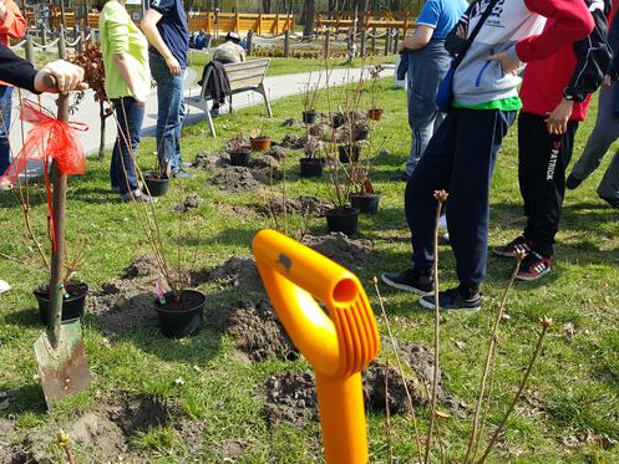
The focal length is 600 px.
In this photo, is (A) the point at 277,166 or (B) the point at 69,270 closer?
(B) the point at 69,270

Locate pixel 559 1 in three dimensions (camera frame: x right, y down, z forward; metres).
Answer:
(1.10, -1.01, 2.73)

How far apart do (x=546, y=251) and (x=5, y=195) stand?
4.48 meters

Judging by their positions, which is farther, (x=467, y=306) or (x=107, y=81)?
(x=107, y=81)

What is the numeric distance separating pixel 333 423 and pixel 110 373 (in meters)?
1.90

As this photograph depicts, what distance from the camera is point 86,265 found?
13.0 ft

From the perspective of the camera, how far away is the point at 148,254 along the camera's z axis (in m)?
4.05

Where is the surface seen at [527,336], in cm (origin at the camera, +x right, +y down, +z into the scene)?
(117, 56, 333)

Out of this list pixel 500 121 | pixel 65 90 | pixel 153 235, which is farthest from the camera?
pixel 153 235

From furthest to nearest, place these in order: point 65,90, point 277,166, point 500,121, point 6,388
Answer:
point 277,166, point 500,121, point 6,388, point 65,90

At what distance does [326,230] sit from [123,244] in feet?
5.13

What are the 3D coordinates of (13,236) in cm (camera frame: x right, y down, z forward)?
(-222, 4, 439)

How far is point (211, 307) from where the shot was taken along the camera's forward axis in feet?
11.0

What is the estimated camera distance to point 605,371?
305 cm

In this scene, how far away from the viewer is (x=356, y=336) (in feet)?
3.15

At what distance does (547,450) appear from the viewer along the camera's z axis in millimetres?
2469

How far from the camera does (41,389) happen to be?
259 cm

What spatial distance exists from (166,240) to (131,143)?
1.14m

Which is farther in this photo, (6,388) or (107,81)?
(107,81)

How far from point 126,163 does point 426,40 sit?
9.24 ft

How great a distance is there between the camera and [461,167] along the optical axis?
3189 mm

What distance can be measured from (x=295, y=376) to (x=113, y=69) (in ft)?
10.3

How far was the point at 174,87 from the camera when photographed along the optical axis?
5352mm
